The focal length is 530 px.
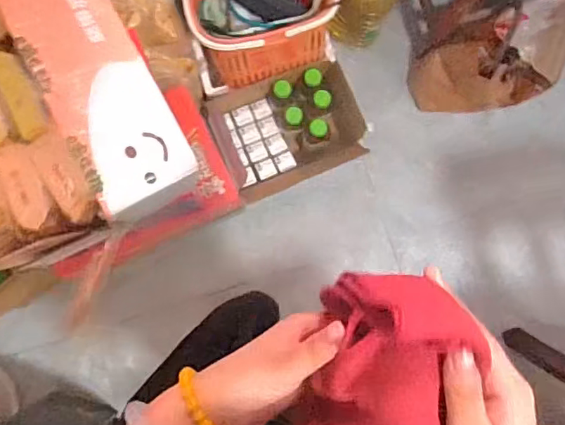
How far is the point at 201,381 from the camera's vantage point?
343mm

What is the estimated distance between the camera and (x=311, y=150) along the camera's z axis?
1369 mm

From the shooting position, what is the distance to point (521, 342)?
4.297 ft

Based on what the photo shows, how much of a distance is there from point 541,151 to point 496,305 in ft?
1.469

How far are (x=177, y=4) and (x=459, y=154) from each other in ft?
2.670

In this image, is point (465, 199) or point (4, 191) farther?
point (465, 199)

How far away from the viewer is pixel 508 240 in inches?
57.91

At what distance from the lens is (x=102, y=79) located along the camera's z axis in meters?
0.630

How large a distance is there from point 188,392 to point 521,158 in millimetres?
1323

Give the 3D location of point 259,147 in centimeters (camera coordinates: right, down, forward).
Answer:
(-5.8, -16.3, 131.4)

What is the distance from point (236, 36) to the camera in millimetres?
1122

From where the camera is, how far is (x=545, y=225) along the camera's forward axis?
4.838 feet

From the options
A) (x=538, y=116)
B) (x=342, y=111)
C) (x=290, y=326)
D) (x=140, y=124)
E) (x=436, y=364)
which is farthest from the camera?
(x=538, y=116)

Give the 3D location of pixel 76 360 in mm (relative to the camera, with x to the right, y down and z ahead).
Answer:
(-537, 385, 1386)

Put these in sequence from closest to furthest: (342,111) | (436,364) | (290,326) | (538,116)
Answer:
(436,364) → (290,326) → (342,111) → (538,116)

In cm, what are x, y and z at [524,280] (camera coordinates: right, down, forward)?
(68.9, 19.2, 152.5)

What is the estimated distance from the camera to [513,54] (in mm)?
1220

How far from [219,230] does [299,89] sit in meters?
0.411

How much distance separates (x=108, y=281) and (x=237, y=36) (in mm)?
729

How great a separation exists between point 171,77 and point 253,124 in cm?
29.7

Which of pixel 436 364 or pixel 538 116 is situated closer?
pixel 436 364

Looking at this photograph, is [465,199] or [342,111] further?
[465,199]

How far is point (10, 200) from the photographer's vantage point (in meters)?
0.649
